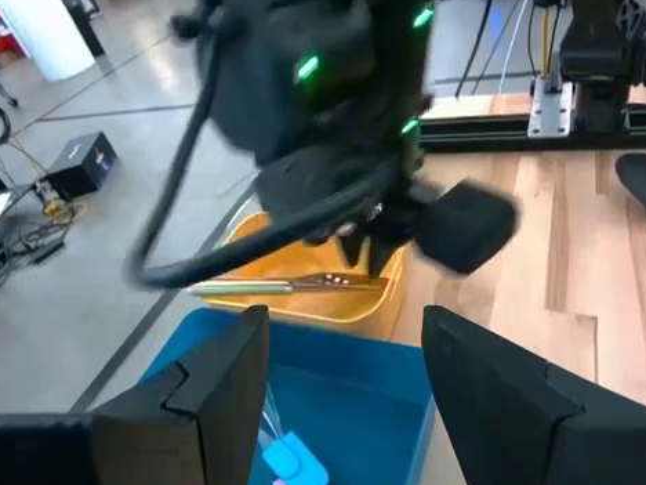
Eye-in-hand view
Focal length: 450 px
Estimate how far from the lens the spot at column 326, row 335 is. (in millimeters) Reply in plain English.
The spot at column 326, row 335 is at a depth of 391 mm.
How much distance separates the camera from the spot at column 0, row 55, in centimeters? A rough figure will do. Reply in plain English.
The range from the camera to the spot at column 0, row 55 is 538 cm.
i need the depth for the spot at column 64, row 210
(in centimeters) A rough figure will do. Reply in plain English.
The camera is separated from the spot at column 64, row 210 by 289 cm.
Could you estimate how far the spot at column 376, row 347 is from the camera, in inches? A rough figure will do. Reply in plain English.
The z-distance from the camera to the spot at column 376, row 347 is 15 in.
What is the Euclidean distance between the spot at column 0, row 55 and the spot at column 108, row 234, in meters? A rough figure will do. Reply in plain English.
The 3D distance between the spot at column 0, row 55 and the spot at column 108, row 234 comes to 4.56 m.
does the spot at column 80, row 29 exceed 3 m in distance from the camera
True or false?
true
